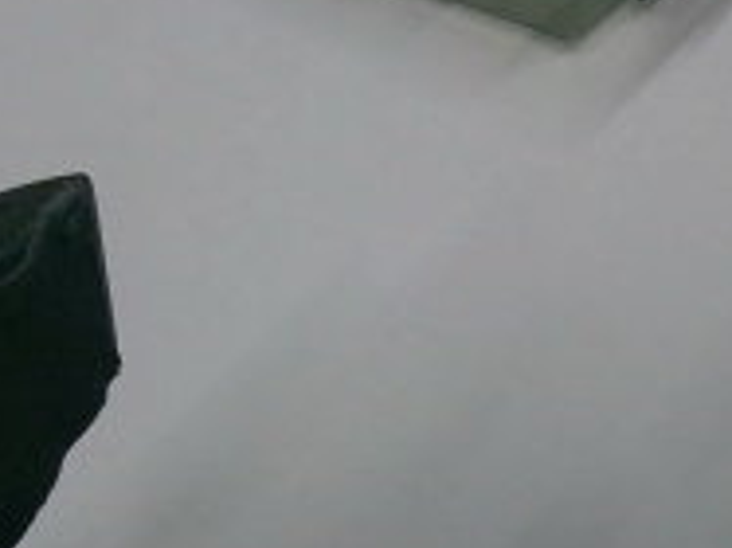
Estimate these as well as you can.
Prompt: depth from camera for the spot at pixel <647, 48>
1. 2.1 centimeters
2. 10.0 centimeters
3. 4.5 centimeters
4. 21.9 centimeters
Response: 4. 21.9 centimeters

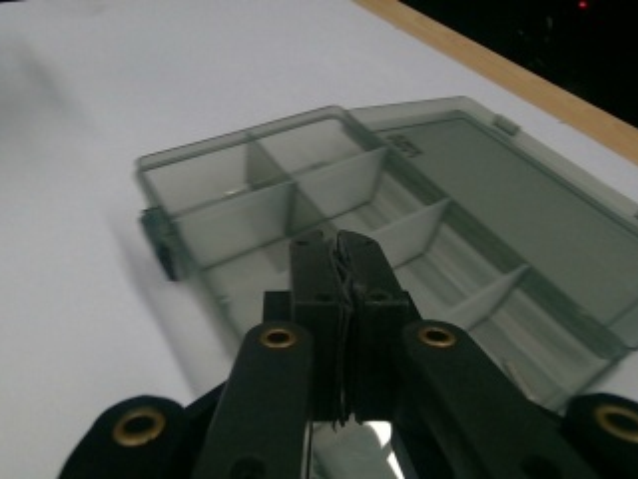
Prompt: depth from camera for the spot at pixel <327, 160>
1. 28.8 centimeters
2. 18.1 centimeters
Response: 1. 28.8 centimeters

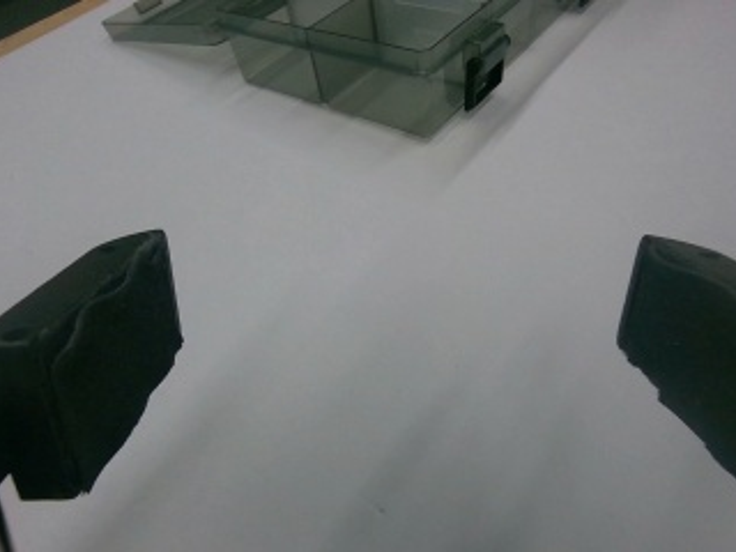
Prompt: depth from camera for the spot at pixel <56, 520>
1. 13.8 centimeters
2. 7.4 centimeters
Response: 1. 13.8 centimeters

